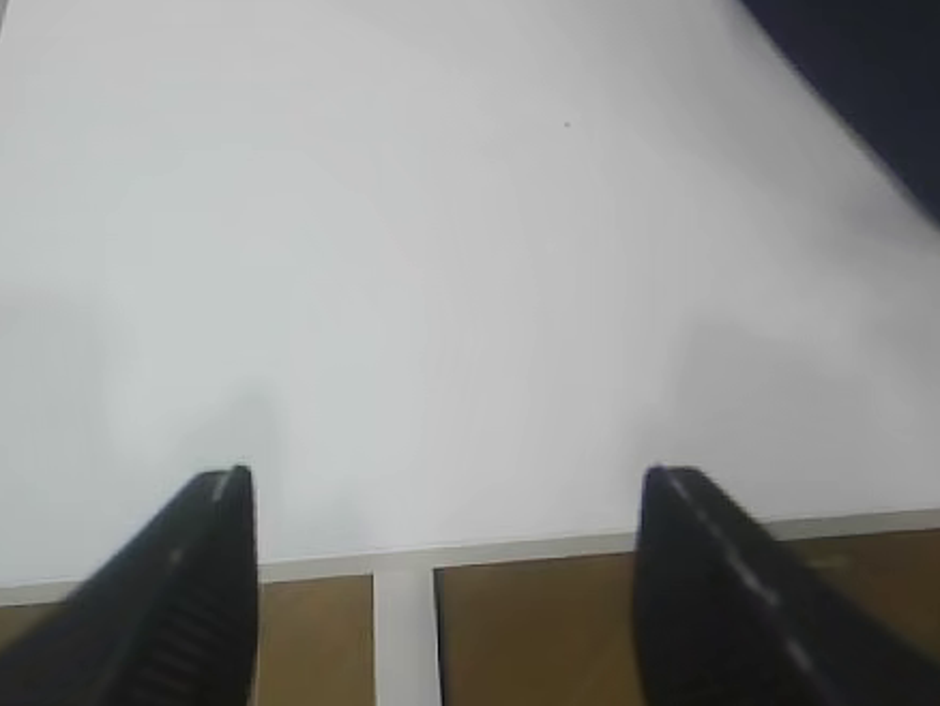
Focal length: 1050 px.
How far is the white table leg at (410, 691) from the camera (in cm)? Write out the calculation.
True size ≈ 5.1 cm
Endpoints: (377, 693), (441, 691)
Size in pixels = √((441 − 377)² + (693 − 691)²) = 64 px
Depth = focal length × true size / size in pixels = 1050 × 5.1 / 64 = 83.7 cm
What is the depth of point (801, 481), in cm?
35.6
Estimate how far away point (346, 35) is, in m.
0.49
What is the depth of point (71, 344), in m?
0.41
